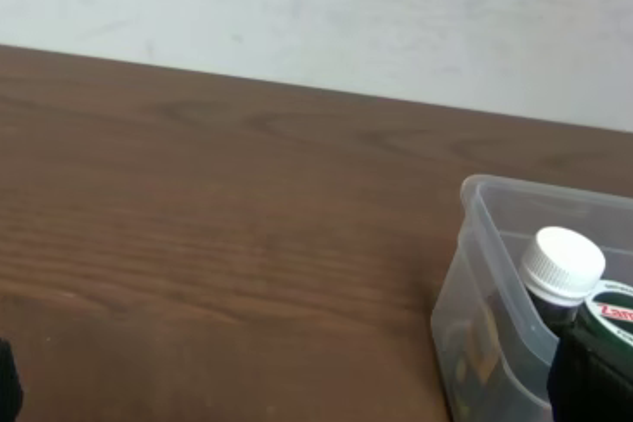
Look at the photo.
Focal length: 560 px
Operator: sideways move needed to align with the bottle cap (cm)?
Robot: right by 12.2 centimetres
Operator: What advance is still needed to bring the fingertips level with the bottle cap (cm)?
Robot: approximately 12.0 centimetres
